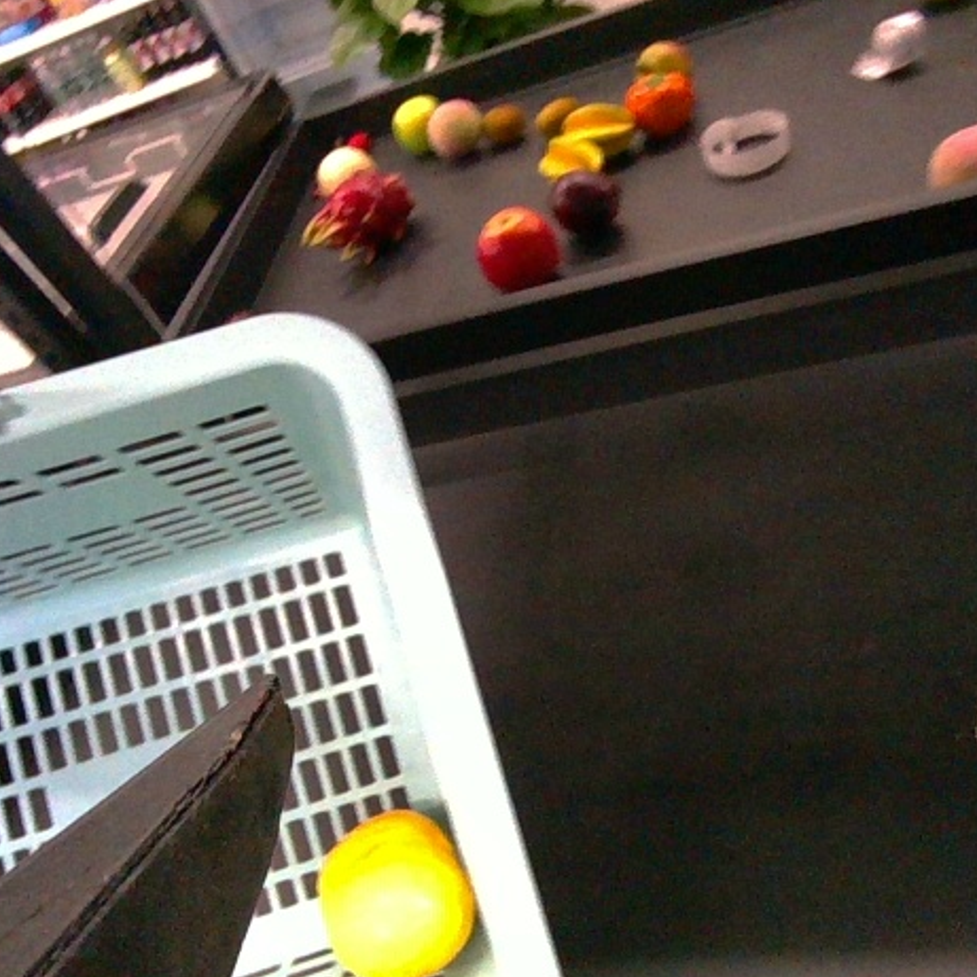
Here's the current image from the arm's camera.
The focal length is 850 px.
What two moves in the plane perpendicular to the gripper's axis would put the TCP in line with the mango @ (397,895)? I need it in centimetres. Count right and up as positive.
(-6.9, -24.8)
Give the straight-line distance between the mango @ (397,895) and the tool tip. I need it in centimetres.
29.6
